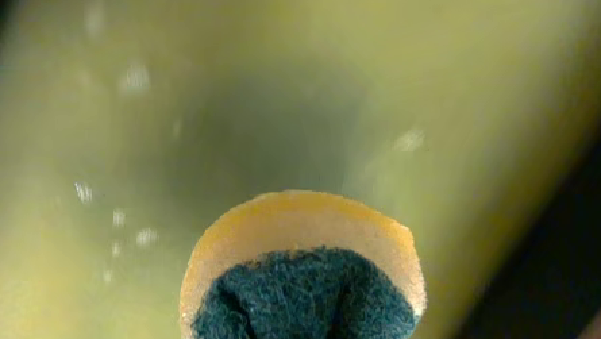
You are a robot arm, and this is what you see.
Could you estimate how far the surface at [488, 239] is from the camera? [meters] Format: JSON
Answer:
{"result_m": 0.154}
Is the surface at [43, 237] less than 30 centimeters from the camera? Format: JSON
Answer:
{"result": true}
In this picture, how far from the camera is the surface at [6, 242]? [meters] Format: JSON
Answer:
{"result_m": 0.139}
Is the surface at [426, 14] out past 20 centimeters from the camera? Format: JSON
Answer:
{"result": false}
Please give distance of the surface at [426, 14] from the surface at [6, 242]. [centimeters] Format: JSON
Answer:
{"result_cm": 14.9}
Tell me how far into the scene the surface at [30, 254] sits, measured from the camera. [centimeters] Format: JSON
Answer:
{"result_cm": 14.1}
